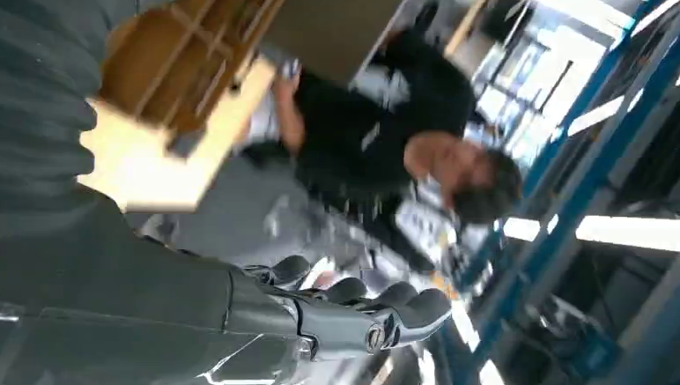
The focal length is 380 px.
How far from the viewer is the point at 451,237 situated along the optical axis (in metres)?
2.332

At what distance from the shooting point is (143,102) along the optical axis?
349 mm

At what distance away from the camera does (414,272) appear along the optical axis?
2429 mm

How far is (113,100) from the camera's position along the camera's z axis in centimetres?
34.8

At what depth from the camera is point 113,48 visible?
0.349m

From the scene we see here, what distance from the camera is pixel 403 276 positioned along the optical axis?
2.470 m

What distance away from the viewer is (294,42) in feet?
1.639
